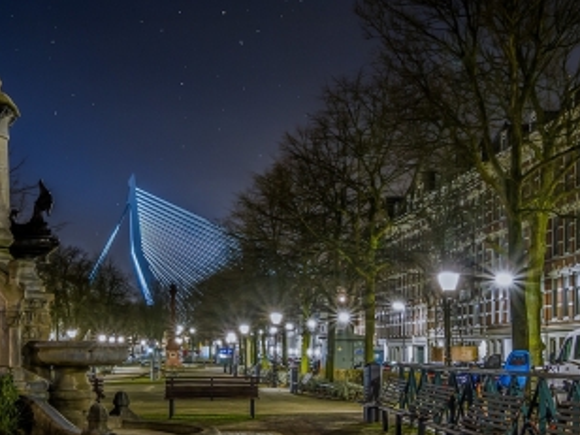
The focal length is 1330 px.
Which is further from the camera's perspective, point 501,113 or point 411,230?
point 411,230

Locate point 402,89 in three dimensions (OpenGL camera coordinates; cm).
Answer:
(255, 295, -3109)

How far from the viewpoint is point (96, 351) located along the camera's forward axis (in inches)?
795

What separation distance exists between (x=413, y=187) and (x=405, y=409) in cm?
2421

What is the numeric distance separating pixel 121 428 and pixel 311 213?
28214mm

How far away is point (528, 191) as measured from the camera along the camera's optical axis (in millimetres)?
36031

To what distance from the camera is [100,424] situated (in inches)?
684

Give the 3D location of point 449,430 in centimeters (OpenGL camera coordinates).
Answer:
(219, -296, -1918)

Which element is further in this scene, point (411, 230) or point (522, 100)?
point (411, 230)

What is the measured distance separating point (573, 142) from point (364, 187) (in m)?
16.9

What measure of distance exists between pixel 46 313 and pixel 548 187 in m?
12.7

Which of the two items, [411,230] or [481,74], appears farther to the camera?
[411,230]

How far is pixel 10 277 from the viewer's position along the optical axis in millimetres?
19670

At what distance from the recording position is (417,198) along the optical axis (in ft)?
186

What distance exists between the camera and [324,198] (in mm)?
49459

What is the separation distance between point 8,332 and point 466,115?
15.2 m

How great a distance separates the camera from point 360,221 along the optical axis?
53442 mm

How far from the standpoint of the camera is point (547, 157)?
28622 millimetres

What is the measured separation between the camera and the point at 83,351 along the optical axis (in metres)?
19.9

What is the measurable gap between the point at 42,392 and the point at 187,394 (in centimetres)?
989

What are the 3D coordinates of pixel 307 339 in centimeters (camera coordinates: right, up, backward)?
(74, -543, -6004)
